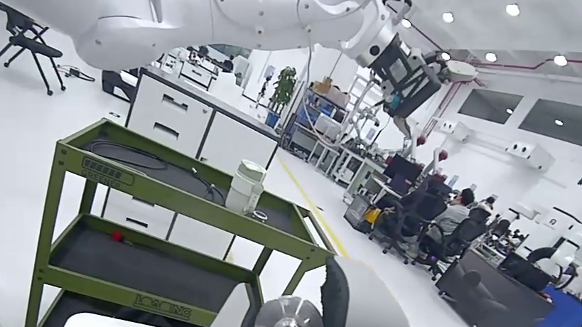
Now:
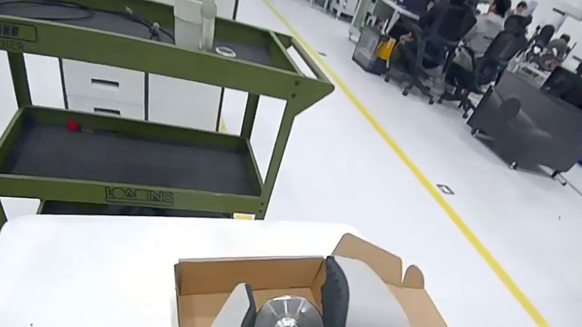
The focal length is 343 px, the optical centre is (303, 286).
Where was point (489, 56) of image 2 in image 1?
[455, 235]
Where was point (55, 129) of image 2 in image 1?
[101, 235]
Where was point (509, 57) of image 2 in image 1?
[472, 239]
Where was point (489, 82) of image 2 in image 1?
[455, 255]
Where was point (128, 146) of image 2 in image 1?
[159, 262]
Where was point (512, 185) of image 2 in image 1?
out of view
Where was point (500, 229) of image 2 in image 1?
out of view
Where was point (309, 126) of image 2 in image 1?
hidden
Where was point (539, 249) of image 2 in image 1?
out of view
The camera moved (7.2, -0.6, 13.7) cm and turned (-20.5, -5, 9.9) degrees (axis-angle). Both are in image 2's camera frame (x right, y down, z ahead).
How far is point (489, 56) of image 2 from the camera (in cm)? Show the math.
In image 1: (455, 235)
Lens distortion: too large to triangulate
Depth by eye ≈ 357.5 cm
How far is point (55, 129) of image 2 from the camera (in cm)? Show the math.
In image 1: (101, 235)
Lens distortion: too large to triangulate
Depth by eye ≈ 91.8 cm
